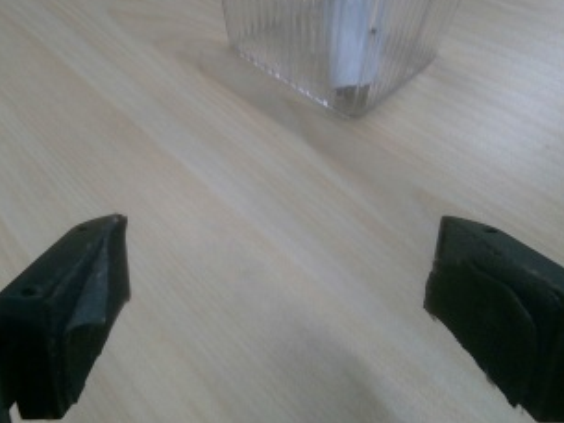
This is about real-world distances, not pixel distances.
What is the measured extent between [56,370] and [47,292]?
0.013 metres

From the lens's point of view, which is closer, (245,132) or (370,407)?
(370,407)

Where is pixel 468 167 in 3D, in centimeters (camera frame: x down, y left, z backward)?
(-2.1, -8.7, -19.7)

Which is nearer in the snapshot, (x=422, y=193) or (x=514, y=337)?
(x=514, y=337)

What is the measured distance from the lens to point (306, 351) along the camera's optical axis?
149 mm

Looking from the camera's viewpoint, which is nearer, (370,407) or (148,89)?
(370,407)

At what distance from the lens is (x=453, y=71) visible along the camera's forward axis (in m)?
0.234

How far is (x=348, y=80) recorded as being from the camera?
0.193 meters

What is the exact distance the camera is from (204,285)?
16.2 cm

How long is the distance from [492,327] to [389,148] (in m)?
0.132

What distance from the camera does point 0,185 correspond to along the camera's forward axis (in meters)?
0.186

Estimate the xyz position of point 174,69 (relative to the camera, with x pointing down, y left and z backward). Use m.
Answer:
(-0.085, 0.064, -0.234)

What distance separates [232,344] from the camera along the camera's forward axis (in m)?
0.149

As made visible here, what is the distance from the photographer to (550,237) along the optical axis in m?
0.178

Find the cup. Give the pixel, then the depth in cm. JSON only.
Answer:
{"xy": [335, 43], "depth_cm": 18.2}

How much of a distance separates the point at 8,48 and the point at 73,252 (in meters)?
0.250

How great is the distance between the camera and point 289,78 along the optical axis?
221 millimetres

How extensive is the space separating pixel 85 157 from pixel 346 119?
0.446 feet
